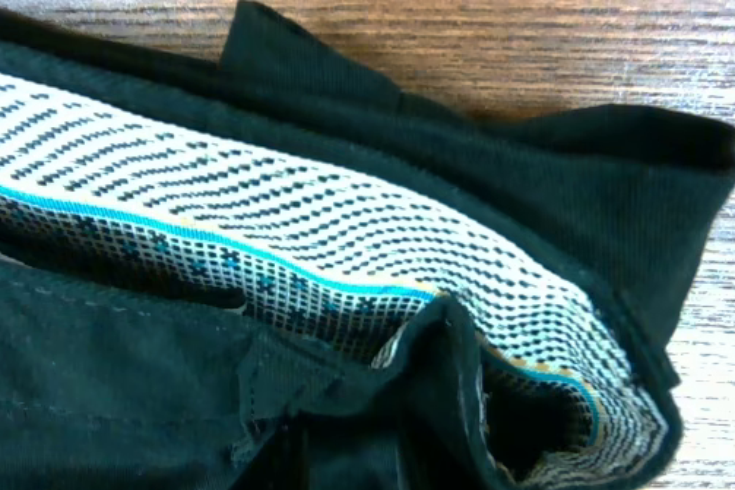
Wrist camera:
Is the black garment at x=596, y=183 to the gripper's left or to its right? In this image, the black garment at x=596, y=183 sits on the gripper's right.
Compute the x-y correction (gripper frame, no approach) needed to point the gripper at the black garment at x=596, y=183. The in-plane displacement from the gripper axis to the black garment at x=596, y=183 amounts to 40 millimetres right and 50 millimetres up.
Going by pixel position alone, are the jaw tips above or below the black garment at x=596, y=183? In the camera image, the jaw tips are below the black garment at x=596, y=183.
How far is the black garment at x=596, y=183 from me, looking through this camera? The range from the camera to the black garment at x=596, y=183 is 82 millimetres.
